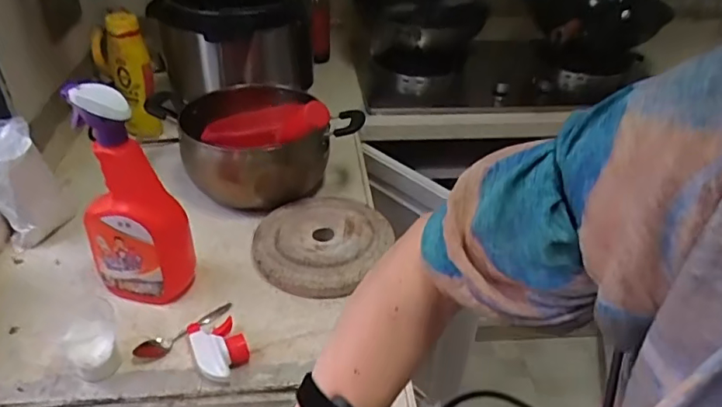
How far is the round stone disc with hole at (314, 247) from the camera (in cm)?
83.8
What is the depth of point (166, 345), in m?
0.675
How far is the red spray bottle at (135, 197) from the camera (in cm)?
67.2
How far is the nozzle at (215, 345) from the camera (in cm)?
65.4
